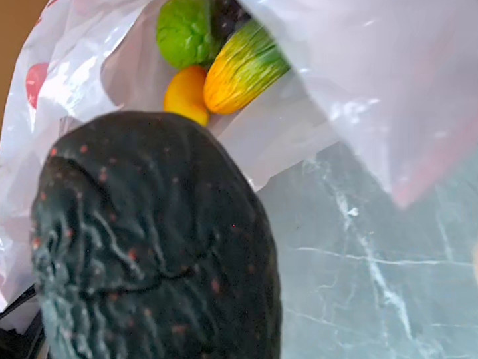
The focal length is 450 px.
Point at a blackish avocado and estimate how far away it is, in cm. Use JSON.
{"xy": [154, 253], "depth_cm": 8.5}
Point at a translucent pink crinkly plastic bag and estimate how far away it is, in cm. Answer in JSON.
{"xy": [397, 22], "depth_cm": 14.8}
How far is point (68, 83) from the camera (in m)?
0.270
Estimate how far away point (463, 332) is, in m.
0.256
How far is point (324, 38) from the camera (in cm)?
17.2
